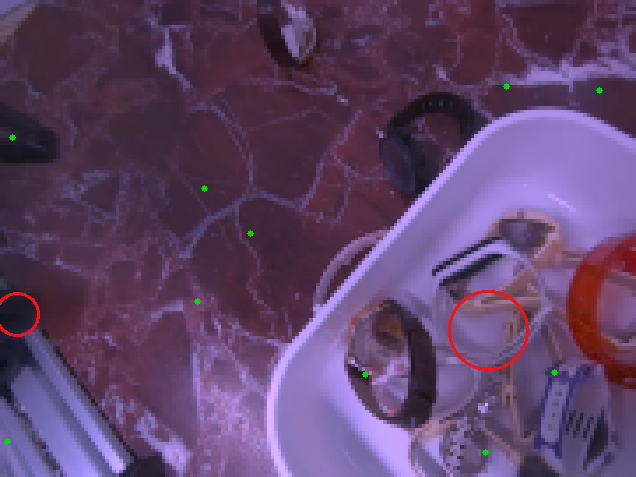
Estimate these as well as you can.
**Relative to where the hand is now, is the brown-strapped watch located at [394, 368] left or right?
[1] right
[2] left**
[1]

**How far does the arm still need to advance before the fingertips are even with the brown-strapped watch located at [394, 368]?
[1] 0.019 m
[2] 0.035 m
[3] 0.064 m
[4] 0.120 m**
[4]

